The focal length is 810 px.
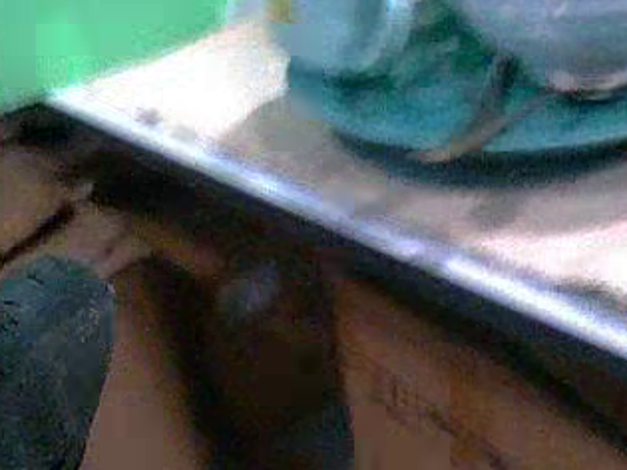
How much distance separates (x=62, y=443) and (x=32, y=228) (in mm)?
712

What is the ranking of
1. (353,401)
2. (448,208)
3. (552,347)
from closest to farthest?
(552,347) → (448,208) → (353,401)

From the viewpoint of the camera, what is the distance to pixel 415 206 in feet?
1.091

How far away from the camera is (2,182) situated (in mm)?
804

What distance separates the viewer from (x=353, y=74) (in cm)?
40.8

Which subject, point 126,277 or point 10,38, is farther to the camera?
point 126,277

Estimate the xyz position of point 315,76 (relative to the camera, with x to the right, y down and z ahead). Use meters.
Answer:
(0.001, -0.081, 0.414)

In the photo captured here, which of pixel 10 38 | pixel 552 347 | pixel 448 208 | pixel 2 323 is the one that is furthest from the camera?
pixel 10 38

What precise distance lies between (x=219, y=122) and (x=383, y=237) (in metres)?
0.154

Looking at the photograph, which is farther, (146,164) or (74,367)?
(146,164)

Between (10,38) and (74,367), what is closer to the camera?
(74,367)

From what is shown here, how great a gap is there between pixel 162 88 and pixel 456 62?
189 millimetres

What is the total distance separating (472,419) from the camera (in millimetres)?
522

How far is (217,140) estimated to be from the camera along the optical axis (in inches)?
16.41

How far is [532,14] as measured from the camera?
1.115 ft

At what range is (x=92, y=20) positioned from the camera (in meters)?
0.557

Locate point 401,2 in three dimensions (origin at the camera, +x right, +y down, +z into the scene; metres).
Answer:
(0.041, -0.108, 0.374)

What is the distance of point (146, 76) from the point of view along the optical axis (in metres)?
0.526

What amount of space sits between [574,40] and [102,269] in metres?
0.464

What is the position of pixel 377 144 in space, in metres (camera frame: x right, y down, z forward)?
(0.030, -0.042, 0.378)

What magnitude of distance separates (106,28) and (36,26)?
4.7cm

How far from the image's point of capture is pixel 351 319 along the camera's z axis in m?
0.600

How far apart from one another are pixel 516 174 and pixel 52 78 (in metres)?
0.351
